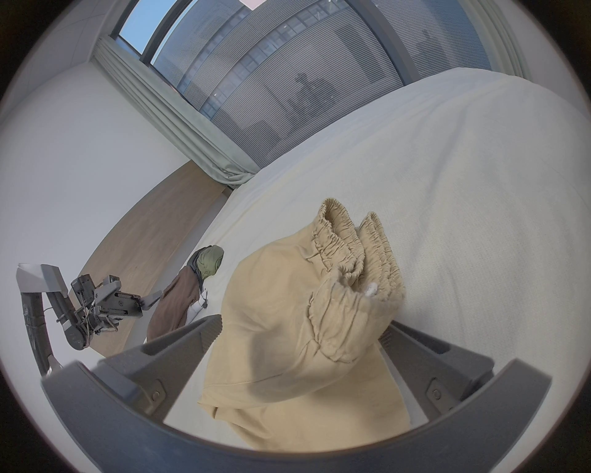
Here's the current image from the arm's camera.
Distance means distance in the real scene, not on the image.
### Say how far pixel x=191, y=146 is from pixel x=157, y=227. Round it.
around 27 inches

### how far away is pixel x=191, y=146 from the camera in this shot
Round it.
around 40 inches

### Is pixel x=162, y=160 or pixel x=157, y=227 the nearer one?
pixel x=157, y=227

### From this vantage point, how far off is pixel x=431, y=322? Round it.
around 4 inches

